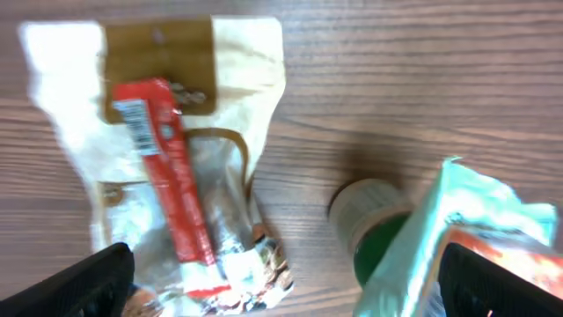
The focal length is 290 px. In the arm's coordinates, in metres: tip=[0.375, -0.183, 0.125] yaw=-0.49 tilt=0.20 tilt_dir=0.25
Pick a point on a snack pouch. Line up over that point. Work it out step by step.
Snack pouch: at (176, 158)
Where the gripper would land: (255, 149)
Gap right in the picture: about -0.052 m
Gap up in the picture: about 0.003 m
Picture right, in the arm's axes = (cos(yaw), sin(yaw)) = (cos(-0.49), sin(-0.49)) = (0.882, -0.471)
Picture up, in the arm's axes = (-sin(yaw), cos(yaw)) = (0.471, 0.882)
Move = gap right * picture right + gap up * picture up = -0.052 * (0.882, -0.471) + 0.003 * (0.471, 0.882) = (-0.044, 0.027) m
Goal = tip + move = (0.375, -0.183) + (-0.044, 0.027) = (0.331, -0.156) m
Distance to move = sqrt((-0.044)^2 + 0.027^2) = 0.052 m
Already lined up (within 0.02 m)? 0.052 >= 0.02, so no
